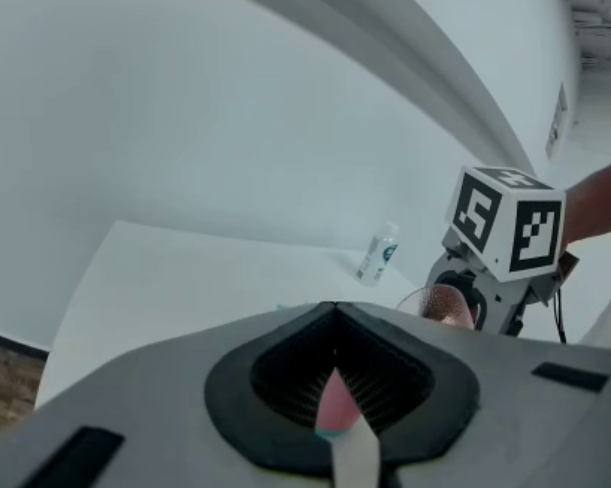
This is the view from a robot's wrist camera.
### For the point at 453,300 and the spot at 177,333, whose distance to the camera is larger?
The spot at 177,333

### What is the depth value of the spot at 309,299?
0.480 meters

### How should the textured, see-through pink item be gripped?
Gently, with light pressure

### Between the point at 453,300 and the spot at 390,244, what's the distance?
0.364 meters

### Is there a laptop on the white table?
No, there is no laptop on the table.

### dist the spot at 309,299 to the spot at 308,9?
0.689 meters

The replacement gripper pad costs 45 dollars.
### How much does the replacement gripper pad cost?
The replacement gripper pad costs 45 dollars.

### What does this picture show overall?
A gripper-mounted camera looks over a white table with a small white bottle, while a second gripper carrying a cube of black-and-white markers is held near a pink textured item on the right.

